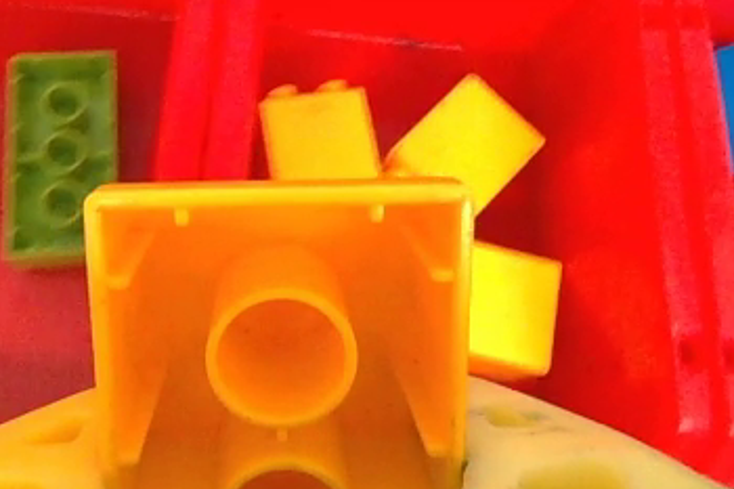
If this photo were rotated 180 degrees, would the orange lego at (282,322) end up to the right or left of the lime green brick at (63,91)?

left

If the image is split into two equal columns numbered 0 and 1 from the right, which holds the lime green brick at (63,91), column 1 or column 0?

column 1

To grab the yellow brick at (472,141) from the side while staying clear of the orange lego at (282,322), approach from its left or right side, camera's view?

right

